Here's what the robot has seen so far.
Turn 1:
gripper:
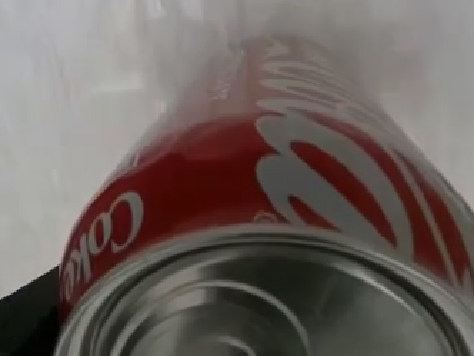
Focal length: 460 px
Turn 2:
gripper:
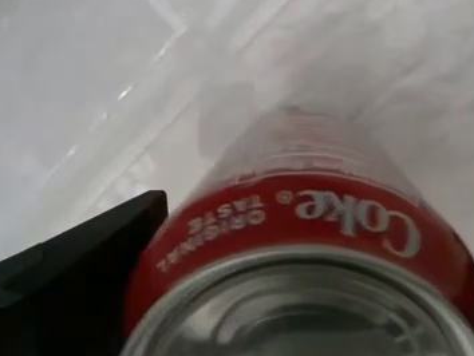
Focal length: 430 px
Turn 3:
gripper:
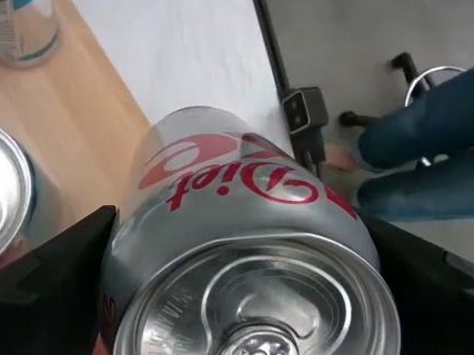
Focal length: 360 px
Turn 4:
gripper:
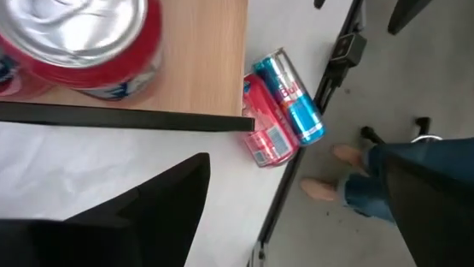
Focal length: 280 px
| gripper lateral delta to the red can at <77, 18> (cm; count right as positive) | -8 |
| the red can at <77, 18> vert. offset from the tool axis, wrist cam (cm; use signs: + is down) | -5 |
